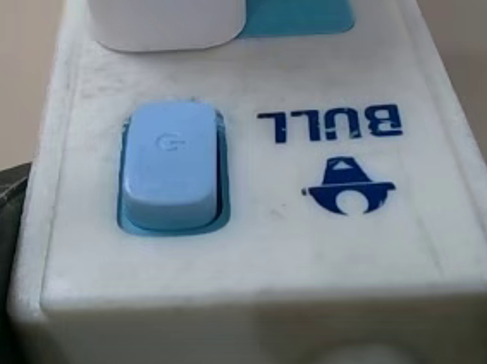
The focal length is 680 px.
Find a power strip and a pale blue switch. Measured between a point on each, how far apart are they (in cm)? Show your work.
Power strip: pixel (360, 261), depth: about 6.9 cm
Pale blue switch: pixel (172, 141), depth: about 7.8 cm
Offset across the image: about 2.3 cm
Depth offset = 7.8 - 6.9 = 0.9 cm
Straight-line distance = sqrt(offset across the image^2 + depth offset^2) = sqrt(2.3^2 + 0.9^2) = 2.5 cm
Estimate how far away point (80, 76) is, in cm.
9.3
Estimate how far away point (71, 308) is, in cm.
6.8
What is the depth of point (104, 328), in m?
0.069
